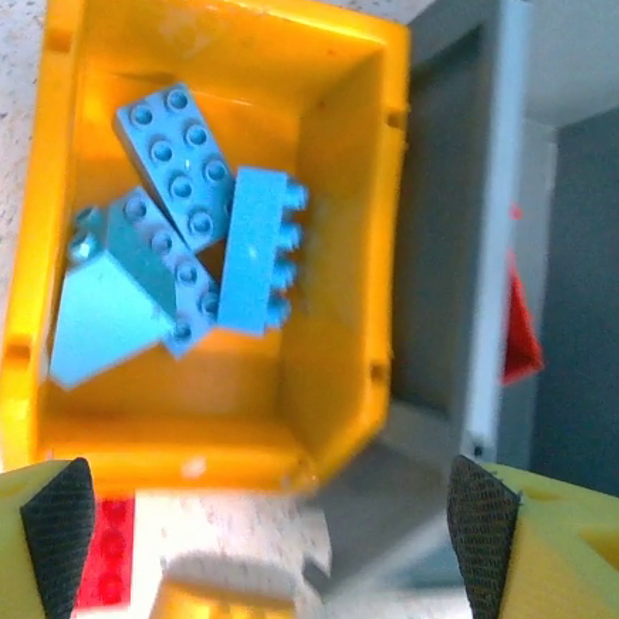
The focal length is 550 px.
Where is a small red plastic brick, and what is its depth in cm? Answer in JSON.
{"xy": [104, 579], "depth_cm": 21.2}
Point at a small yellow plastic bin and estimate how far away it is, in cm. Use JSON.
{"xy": [297, 78], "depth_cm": 22.1}
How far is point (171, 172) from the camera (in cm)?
22.3
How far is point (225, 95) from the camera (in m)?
0.24
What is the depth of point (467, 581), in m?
0.09
